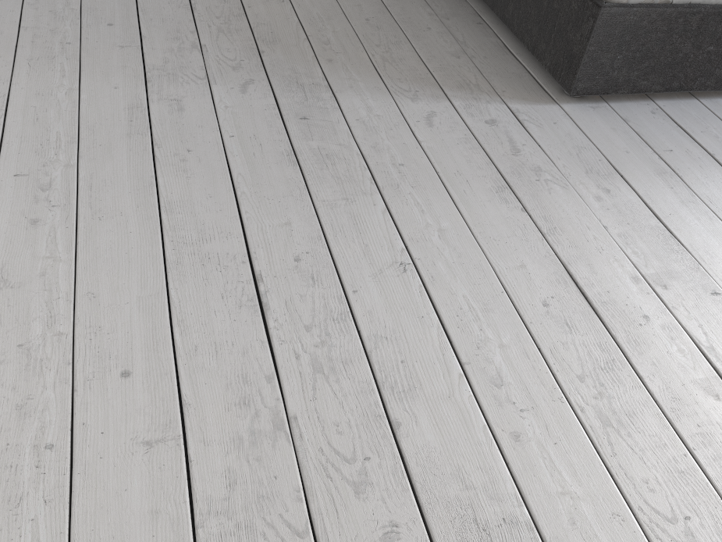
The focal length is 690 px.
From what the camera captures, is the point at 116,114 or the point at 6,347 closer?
the point at 6,347

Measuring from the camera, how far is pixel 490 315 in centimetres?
143

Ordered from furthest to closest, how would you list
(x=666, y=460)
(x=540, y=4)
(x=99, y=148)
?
(x=540, y=4)
(x=99, y=148)
(x=666, y=460)

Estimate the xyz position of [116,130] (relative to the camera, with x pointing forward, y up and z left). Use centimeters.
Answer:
(175, 36, 62)

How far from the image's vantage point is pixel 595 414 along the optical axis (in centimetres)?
128

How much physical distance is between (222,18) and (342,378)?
1507 mm

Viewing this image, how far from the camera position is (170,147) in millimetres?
1726

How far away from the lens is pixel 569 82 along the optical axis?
6.86 ft

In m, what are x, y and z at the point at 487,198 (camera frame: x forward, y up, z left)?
(1.73, 0.18, -0.32)

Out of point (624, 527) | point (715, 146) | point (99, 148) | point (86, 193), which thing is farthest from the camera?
point (715, 146)

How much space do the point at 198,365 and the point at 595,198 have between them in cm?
110

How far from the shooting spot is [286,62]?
6.95 ft

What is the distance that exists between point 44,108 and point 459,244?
1.12 metres

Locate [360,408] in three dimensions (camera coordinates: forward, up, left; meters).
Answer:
(1.23, -0.24, 0.00)

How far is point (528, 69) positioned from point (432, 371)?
136 cm

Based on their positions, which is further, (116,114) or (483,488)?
(116,114)

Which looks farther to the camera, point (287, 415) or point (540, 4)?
point (540, 4)

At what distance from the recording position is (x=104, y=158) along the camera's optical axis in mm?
1663

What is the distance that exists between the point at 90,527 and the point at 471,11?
2210 millimetres

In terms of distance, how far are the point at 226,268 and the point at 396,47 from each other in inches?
46.5

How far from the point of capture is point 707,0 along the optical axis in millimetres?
2009

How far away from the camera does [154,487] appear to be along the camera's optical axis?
1080mm

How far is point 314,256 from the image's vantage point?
59.0 inches
